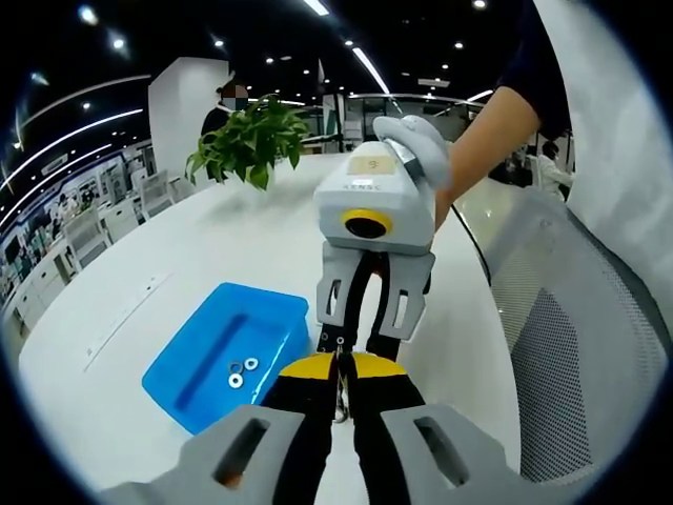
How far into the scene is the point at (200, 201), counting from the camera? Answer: Around 81 centimetres.
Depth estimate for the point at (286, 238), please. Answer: Around 45 centimetres.
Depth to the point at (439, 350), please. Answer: Around 21 centimetres.
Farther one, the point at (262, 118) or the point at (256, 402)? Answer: The point at (262, 118).
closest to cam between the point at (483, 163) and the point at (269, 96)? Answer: The point at (483, 163).
